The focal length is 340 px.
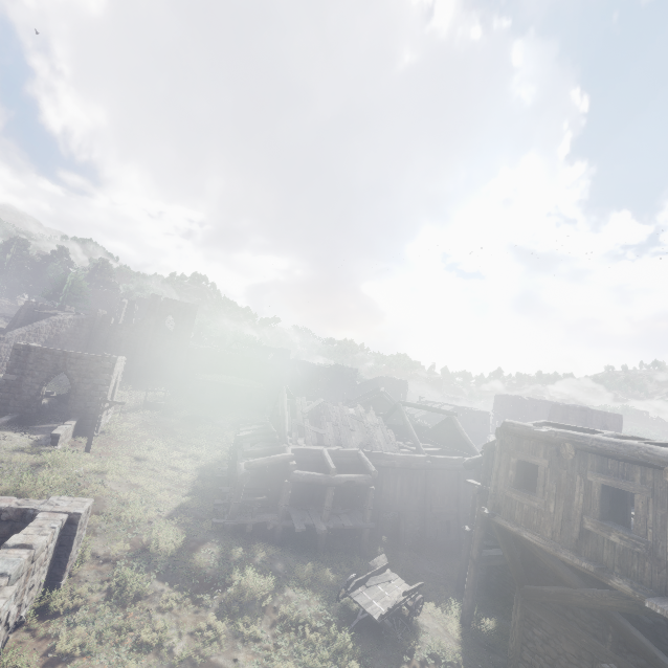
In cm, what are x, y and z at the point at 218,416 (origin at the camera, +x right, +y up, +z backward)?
(-1266, -907, -3660)

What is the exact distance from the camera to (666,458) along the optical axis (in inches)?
299

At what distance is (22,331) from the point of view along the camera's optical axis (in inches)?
1332

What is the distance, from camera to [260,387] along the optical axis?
4176 cm

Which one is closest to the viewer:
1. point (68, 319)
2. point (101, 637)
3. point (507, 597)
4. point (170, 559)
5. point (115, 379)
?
point (101, 637)

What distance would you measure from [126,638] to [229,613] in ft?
10.3

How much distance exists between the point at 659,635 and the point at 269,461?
1437 centimetres

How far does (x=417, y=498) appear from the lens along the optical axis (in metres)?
21.0

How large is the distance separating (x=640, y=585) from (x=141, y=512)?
1733 centimetres

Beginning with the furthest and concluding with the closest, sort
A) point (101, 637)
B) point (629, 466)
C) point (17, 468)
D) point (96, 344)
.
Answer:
point (96, 344)
point (17, 468)
point (101, 637)
point (629, 466)

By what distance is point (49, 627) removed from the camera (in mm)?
9057

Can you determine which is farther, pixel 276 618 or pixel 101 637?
pixel 276 618

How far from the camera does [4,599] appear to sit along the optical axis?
6918 millimetres

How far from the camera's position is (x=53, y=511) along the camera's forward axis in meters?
10.6

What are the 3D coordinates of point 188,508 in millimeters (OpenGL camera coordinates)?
(-7377, -8902, -17008)

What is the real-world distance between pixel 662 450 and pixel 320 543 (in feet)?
47.8

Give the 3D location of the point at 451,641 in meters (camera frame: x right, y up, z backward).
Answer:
(4.42, -11.57, -12.55)

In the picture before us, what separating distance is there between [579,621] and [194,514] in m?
15.6

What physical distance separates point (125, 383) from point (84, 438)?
15928 mm

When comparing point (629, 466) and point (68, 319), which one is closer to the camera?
point (629, 466)

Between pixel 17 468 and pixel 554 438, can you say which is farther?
pixel 17 468

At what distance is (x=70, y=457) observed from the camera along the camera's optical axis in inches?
679

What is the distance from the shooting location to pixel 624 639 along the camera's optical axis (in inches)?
356
